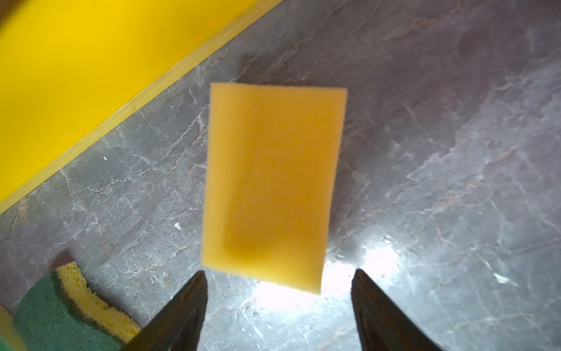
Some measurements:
Before grasping the orange-topped sponge at pixel (250, 118), what lateral and vertical alignment move is needed?
[A] left by 1.5 cm, then down by 6.5 cm
[B] left by 1.5 cm, then up by 6.5 cm
Answer: B
What is the depth gap between the gripper fingertips and the orange-topped sponge at pixel (250, 118), along the approach direction only?
[A] 7.9 cm
[B] 2.0 cm
[C] 3.9 cm
Answer: C
